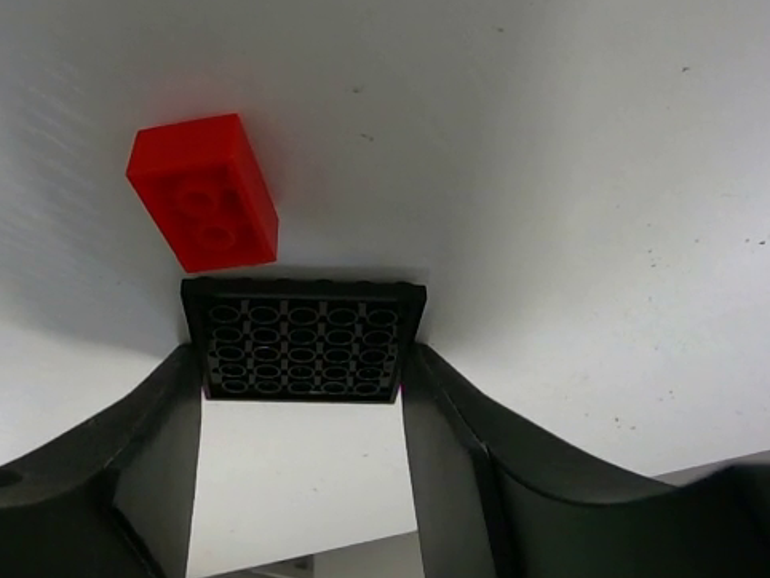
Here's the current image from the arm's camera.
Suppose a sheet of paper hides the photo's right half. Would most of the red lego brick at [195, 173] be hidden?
no
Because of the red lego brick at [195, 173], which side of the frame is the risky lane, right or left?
left
